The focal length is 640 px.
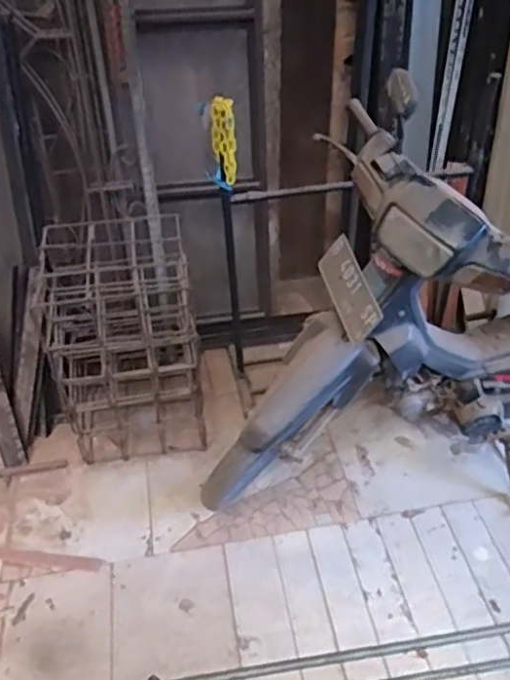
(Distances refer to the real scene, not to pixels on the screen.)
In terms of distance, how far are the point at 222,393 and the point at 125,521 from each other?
23.04 inches

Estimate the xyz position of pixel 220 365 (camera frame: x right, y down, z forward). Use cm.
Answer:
(-13.2, 9.9, 243.9)

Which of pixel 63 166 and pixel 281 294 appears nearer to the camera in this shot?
pixel 63 166

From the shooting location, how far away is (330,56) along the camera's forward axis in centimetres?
254.9

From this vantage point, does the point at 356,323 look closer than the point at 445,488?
Yes

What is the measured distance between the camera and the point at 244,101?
224.6 cm

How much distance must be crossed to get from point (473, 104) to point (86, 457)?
1870mm

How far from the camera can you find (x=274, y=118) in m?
2.42

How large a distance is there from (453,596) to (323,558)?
35.5 cm

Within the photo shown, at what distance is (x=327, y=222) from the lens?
2822 millimetres

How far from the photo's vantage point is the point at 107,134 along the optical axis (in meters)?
2.04

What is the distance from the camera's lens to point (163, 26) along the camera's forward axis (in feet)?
6.61

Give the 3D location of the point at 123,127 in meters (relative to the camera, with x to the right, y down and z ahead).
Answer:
(-0.419, -0.676, 2.031)

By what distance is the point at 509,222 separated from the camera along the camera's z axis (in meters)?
2.31

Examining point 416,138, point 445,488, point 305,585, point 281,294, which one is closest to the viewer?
point 305,585

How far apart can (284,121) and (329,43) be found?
1.129 ft

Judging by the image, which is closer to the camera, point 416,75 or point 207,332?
point 416,75

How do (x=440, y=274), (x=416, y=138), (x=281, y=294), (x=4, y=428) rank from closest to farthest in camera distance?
(x=440, y=274)
(x=4, y=428)
(x=416, y=138)
(x=281, y=294)

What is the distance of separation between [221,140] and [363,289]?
63.4 cm

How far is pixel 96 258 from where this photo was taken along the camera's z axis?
1.96m

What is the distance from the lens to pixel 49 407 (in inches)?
85.58

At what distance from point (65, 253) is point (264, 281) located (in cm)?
86.4

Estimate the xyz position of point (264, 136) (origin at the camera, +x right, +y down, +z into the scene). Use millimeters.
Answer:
(35, -758, 2376)
